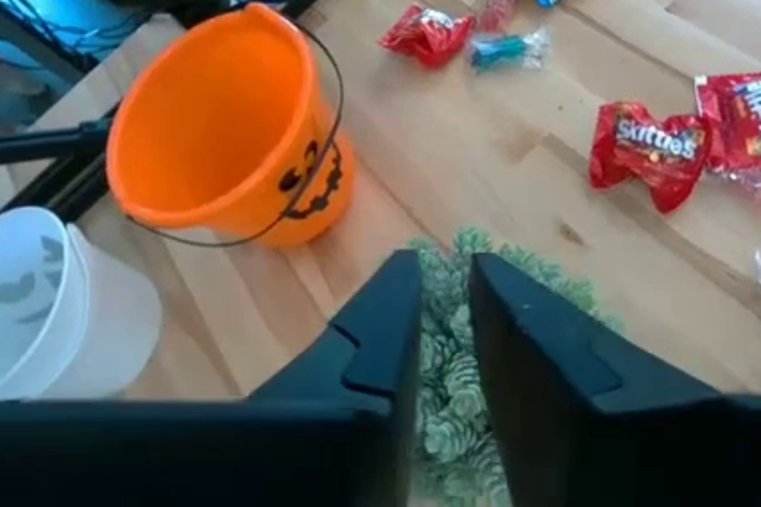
Input: Someone wants to drag the candy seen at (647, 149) to the red packet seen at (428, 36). Do they drag it right or left in the picture? Answer in JSON.
Output: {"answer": "left"}
Input: Is the 2 cm finger gap too small to fit the red packet? Answer in JSON.
Output: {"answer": true}
Input: Assuming the red packet stays put, should the candy be carried down or up in the picture to reach it? Answer in JSON.
Output: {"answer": "up"}
